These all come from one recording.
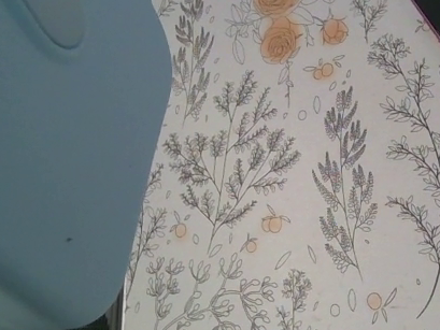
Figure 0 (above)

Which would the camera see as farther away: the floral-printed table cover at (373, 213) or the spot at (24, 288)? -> The floral-printed table cover at (373, 213), it's more distant.
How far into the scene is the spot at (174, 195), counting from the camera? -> It's about 326 millimeters away.
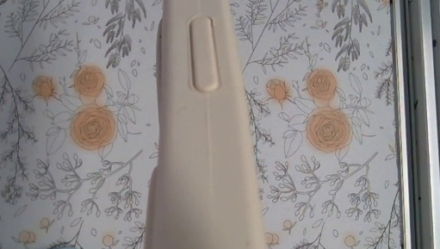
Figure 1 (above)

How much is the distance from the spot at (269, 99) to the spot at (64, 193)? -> Approximately 193 millimeters.
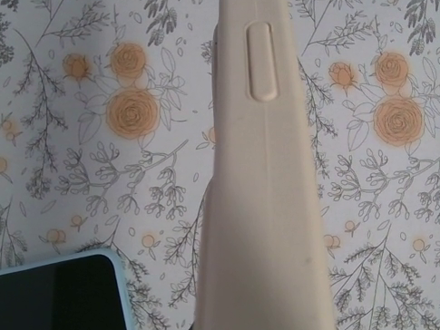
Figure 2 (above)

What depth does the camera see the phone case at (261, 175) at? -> I'd estimate 50 millimeters.
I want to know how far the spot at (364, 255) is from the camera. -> Estimated at 287 millimeters.
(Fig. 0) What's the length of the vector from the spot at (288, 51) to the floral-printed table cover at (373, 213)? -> Close to 120 millimeters.
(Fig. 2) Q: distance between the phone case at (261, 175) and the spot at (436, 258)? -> Best guess: 291 millimeters.
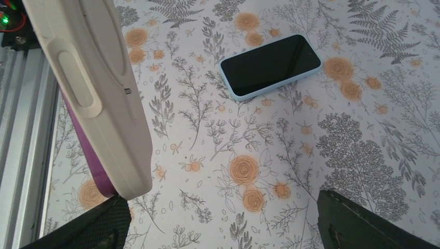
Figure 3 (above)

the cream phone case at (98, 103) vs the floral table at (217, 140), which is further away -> The floral table is the more distant one.
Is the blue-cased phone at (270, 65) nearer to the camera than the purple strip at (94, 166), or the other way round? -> The closer one is the purple strip.
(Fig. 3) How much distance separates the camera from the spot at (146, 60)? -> The spot at (146, 60) sits about 369 millimeters away.
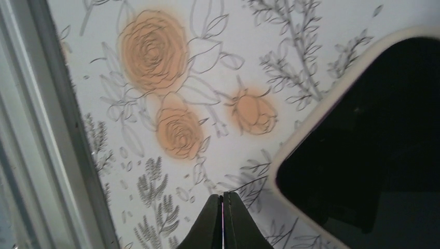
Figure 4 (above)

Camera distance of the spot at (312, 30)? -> Roughly 82 millimeters from the viewpoint.
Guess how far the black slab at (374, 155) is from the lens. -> 79 millimeters, roughly.
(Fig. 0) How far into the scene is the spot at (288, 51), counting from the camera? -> The camera is 298 millimeters from the spot at (288, 51).
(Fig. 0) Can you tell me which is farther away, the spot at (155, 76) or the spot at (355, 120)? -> The spot at (355, 120) is deeper.
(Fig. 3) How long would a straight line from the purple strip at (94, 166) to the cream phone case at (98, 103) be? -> Around 26 millimeters.
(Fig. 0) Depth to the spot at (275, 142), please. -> Approximately 289 millimeters.
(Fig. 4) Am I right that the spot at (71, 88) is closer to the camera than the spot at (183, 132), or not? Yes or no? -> no
